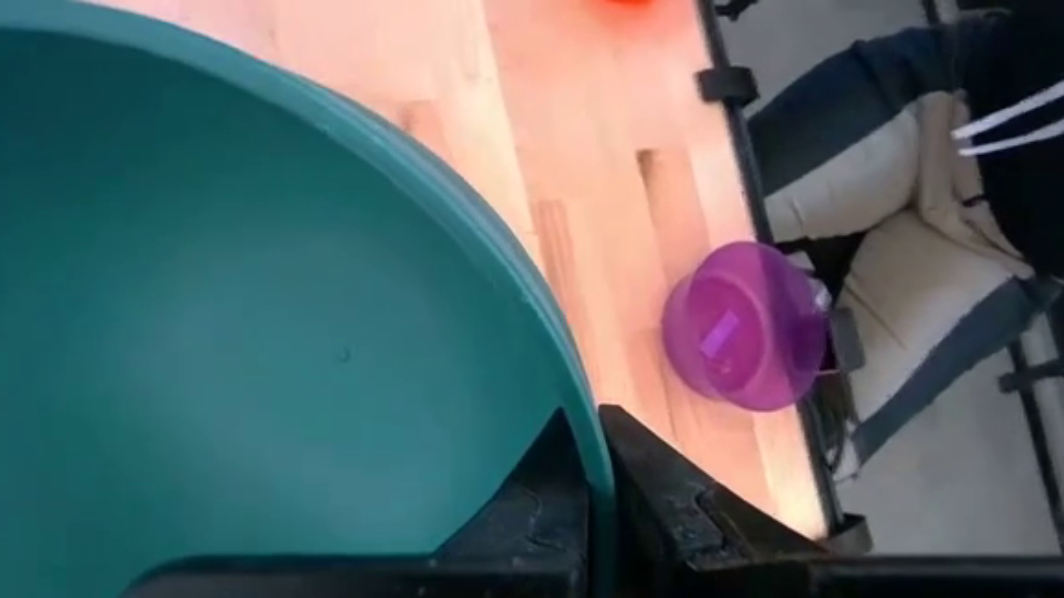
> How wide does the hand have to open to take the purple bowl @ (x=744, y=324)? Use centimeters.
That'd be about 11.4 cm.
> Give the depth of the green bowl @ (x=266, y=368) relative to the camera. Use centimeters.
I'd say 13.2 cm.
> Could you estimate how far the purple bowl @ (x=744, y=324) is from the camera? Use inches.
17.8 in, roughly.
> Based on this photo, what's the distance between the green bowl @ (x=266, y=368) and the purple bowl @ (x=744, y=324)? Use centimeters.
Around 38.6 cm, point to point.
